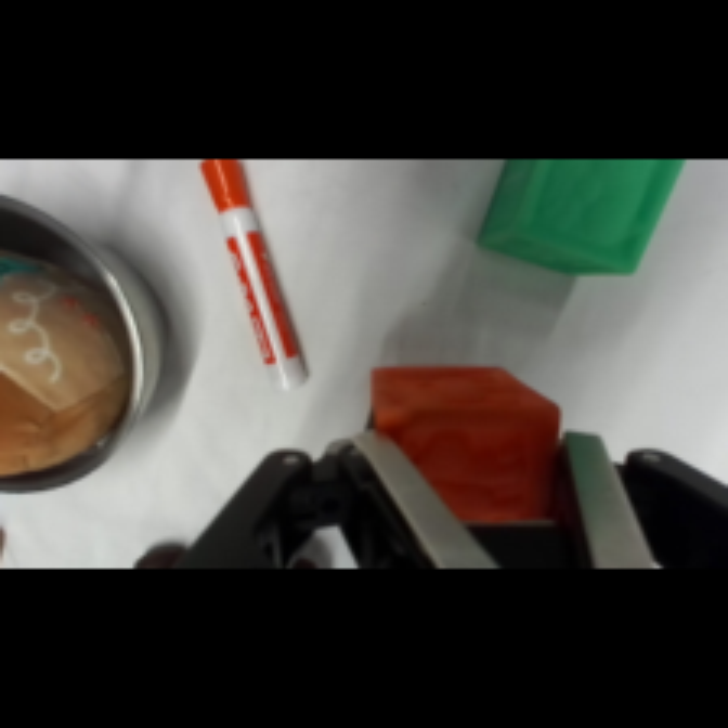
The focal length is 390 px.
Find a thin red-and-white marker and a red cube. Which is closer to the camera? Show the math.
Thin red-and-white marker: pixel (255, 268), depth: about 19.7 cm
Red cube: pixel (469, 437), depth: about 11.8 cm
Depths: 11.8 < 19.7
Answer: red cube
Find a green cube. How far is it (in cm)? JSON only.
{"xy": [580, 212], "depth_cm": 15.7}
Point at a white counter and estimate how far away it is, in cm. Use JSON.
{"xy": [375, 261], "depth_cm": 21.1}
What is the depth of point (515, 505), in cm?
12.1
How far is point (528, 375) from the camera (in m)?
0.225
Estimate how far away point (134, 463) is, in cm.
23.7
